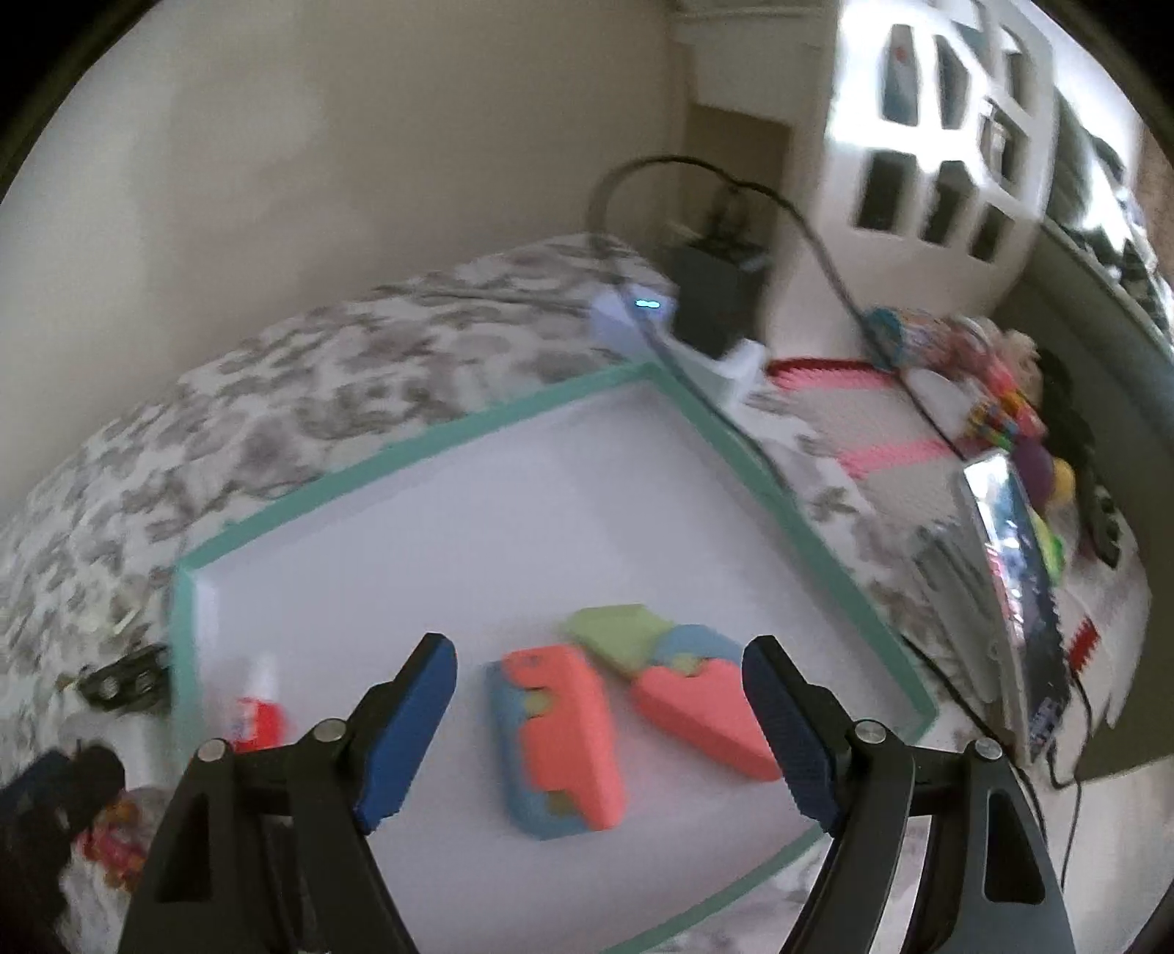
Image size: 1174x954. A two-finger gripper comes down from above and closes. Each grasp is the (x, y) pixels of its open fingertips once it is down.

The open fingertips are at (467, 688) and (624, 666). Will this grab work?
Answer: No

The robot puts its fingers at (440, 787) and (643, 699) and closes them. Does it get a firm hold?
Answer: No

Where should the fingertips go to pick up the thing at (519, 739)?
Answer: [[475, 755], [638, 730]]

